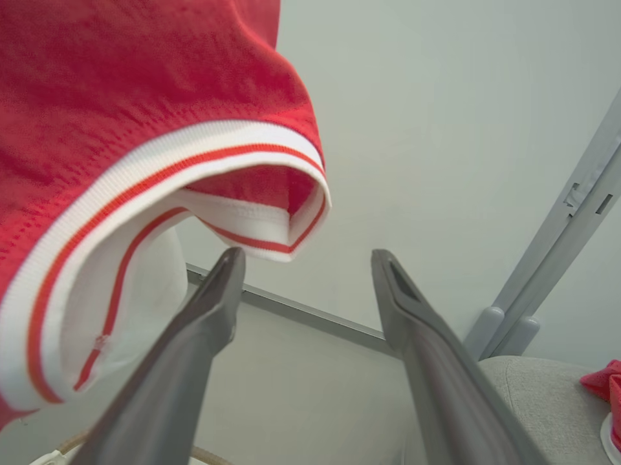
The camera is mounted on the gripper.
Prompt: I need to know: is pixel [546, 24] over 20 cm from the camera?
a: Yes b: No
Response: a

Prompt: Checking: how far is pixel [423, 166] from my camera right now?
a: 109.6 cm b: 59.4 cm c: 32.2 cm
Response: b

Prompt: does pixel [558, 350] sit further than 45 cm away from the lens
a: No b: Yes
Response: b

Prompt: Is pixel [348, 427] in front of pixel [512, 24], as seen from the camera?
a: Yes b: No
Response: b

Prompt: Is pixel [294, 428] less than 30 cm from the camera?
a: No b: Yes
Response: a

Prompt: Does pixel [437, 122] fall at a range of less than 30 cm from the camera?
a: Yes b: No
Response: b

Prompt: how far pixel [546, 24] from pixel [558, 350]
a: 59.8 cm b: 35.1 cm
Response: a

